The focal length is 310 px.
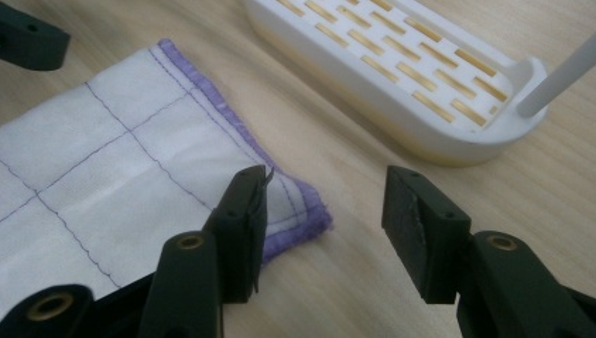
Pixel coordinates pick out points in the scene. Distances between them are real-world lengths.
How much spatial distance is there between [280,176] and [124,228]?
2.51 inches

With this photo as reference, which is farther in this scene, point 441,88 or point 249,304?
point 441,88

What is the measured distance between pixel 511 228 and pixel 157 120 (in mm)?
170

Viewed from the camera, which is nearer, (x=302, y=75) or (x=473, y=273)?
(x=473, y=273)

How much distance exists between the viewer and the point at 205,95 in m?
0.15

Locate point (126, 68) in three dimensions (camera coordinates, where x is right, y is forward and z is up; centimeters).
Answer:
(-9.0, 16.0, 5.3)

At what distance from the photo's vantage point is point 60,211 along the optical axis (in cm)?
12.4

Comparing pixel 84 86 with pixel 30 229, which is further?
pixel 84 86

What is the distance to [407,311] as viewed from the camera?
12.2cm

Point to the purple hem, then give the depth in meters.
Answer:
(318, 217), 0.118 meters

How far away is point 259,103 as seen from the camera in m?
0.16

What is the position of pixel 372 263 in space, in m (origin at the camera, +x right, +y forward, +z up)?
(0.031, 0.129, -0.040)

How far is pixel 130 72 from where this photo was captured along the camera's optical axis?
0.16 metres

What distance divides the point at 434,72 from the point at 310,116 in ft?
0.21

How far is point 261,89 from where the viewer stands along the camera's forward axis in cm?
16.2

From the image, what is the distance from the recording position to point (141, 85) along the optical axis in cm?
15.6

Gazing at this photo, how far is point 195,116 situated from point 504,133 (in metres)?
0.14

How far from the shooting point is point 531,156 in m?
0.14
